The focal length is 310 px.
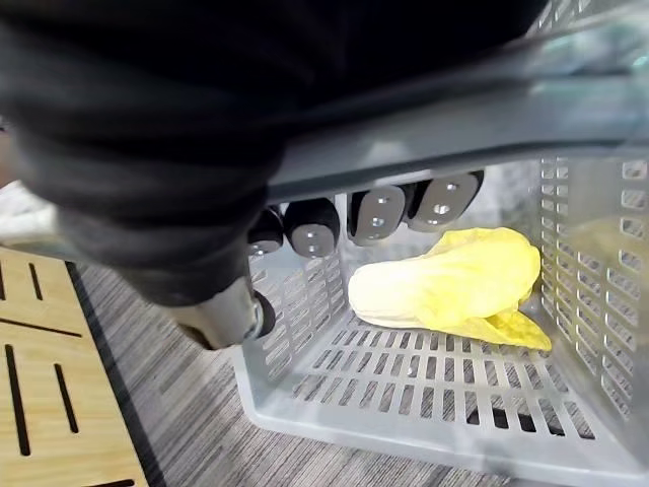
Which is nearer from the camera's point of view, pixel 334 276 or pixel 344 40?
pixel 344 40

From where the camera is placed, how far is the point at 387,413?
9.06 inches

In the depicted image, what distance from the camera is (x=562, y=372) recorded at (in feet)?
0.790

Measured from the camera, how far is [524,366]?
0.252 m

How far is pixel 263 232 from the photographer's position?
0.361 ft

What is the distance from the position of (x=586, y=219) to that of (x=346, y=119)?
239mm

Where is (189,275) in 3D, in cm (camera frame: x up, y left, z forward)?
(-0.4, 2.8, 6.7)

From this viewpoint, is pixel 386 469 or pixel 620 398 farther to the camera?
pixel 386 469

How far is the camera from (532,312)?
30.5 centimetres

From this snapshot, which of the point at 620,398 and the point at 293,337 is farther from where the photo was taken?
the point at 293,337

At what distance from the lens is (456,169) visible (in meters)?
0.067

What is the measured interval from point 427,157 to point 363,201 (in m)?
0.028

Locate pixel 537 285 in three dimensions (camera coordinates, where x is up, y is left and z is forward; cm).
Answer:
(-2.9, -21.9, 30.5)

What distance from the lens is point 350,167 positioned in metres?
0.068

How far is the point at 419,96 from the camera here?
0.058m

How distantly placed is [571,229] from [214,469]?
0.764 meters

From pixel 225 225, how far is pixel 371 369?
9.89 inches
